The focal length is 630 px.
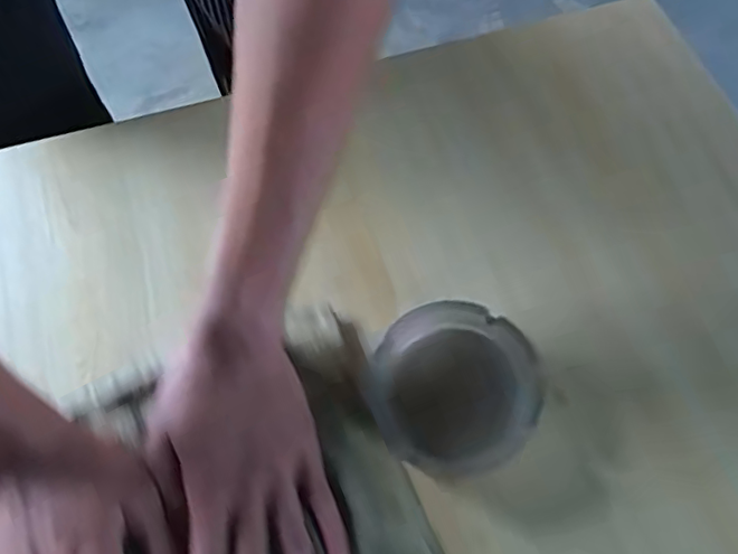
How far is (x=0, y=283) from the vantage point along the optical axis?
1.476 feet

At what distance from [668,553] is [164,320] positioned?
0.34 m

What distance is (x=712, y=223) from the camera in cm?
45.4

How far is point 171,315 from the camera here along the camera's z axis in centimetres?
43.6

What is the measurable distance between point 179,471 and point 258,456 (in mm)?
46

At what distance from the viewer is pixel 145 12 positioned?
4.252 feet

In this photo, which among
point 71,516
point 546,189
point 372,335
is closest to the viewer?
point 71,516

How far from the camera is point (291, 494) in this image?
0.36 m

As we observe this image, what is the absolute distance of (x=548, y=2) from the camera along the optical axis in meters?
1.34

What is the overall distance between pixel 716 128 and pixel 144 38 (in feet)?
3.77

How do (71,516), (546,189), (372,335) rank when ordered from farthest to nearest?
(546,189), (372,335), (71,516)

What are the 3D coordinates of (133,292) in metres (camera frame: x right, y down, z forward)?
(-0.166, 0.011, 0.445)

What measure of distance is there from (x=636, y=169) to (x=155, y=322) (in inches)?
14.72

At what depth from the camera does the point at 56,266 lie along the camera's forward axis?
18.03 inches

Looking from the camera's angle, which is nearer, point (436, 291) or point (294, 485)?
point (294, 485)

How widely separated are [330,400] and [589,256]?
20.6 centimetres

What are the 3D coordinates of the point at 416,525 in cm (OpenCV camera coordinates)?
(2.7, 14.3, 36.8)

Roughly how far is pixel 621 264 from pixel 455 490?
0.631 feet

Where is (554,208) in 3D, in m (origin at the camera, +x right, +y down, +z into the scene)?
(0.136, -0.050, 0.461)

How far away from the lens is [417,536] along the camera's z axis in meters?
0.36

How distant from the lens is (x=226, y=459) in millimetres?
359

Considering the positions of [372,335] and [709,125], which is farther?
[709,125]

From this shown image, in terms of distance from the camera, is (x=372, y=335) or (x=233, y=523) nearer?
(x=233, y=523)
